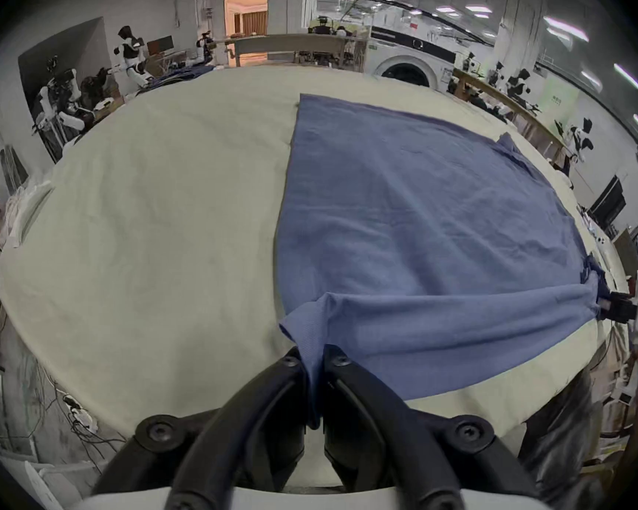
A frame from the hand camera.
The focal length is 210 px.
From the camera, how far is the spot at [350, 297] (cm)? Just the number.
14.4
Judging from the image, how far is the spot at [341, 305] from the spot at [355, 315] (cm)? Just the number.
1.3
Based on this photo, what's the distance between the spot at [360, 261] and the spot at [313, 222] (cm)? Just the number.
4.9
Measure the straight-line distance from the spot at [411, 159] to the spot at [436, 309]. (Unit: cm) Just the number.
19.1
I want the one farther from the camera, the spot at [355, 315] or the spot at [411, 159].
spot at [411, 159]
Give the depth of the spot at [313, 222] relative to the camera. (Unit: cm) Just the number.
16.7
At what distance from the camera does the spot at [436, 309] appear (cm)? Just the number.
15.0
